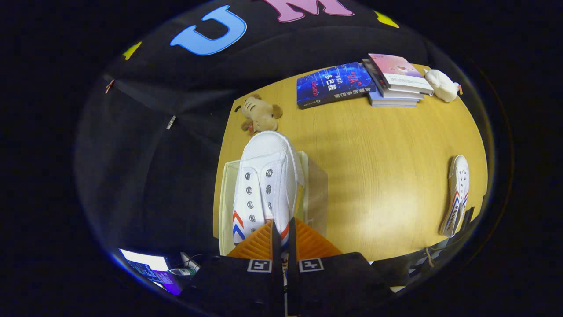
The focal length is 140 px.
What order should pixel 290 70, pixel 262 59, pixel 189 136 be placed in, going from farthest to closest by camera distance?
pixel 189 136
pixel 290 70
pixel 262 59

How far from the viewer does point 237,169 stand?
332mm

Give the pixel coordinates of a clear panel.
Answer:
[317, 193]

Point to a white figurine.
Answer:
[442,85]

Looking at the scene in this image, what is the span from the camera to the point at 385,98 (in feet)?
1.000

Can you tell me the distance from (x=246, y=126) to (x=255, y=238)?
1.449 feet

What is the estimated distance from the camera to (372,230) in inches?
10.46

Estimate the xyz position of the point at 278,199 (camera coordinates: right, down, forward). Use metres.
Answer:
(-0.007, 0.039, 0.136)

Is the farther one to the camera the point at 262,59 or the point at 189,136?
the point at 189,136

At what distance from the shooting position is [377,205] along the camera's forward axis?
0.930ft

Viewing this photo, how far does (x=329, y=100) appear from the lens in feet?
1.344

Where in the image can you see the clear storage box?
[226,198]

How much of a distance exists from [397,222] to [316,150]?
32.0 centimetres

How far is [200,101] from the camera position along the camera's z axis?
2.425 ft

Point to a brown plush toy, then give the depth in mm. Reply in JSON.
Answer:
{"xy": [260, 115], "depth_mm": 475}

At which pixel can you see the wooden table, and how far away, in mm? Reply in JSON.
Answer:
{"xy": [378, 167], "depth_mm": 309}

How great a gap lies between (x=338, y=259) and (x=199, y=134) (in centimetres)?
107.6

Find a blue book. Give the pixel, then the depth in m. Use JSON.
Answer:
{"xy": [334, 83], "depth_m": 0.381}

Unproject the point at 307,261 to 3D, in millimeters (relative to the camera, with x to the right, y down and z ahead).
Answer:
(13, 66, 67)

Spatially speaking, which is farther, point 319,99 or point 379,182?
point 319,99

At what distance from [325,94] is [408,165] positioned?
339mm

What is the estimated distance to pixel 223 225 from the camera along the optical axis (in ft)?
0.918

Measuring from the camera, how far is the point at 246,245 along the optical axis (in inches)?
3.61
